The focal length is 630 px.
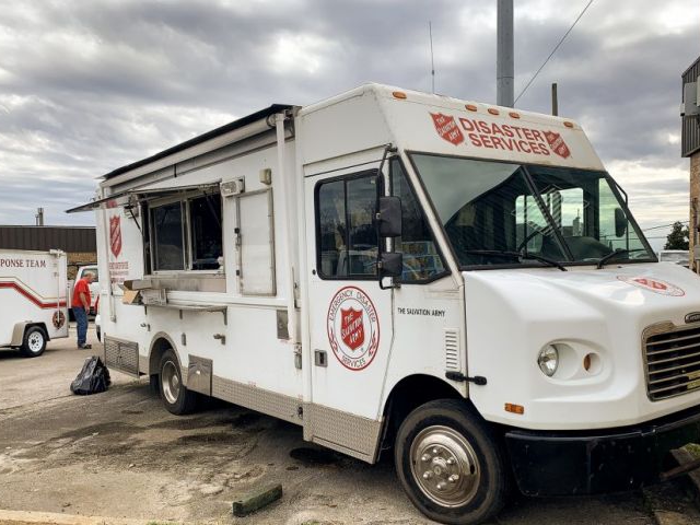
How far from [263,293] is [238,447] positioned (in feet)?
5.09

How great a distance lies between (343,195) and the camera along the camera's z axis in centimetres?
470

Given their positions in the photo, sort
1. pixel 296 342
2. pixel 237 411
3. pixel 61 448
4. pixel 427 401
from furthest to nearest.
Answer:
pixel 237 411 > pixel 61 448 > pixel 296 342 > pixel 427 401

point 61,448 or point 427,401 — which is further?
point 61,448

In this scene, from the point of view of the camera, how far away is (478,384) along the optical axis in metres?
3.71

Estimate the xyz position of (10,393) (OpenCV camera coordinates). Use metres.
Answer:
(-4.98, 1.92, 9.35)

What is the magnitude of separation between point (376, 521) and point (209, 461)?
202 cm

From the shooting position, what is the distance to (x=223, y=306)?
243 inches

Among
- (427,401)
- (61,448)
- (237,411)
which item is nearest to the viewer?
(427,401)

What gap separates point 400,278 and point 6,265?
11118mm

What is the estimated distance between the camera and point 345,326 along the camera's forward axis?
471cm

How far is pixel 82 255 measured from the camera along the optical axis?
88.9 feet

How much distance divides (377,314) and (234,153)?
242 cm

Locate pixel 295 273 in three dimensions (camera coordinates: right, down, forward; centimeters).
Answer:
(-44, 9, 516)

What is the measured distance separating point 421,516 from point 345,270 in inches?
69.7

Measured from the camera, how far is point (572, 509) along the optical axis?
4.23 m

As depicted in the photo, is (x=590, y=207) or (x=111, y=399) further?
(x=111, y=399)

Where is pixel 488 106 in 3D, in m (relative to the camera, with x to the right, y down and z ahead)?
(1.08, -1.22, 4.94)

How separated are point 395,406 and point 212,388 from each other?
268 cm

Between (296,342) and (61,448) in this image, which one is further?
(61,448)

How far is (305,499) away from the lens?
4624 millimetres

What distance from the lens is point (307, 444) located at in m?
6.00

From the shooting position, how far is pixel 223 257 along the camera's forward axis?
625 cm
